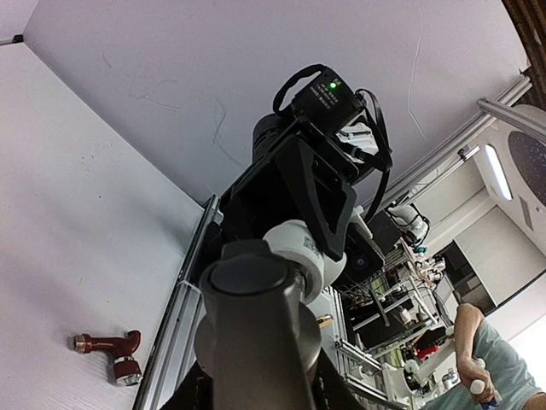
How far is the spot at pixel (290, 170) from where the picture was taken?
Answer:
17.9 cm
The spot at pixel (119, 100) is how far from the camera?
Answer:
63.0 cm
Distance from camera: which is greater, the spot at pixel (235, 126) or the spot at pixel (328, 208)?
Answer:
the spot at pixel (235, 126)
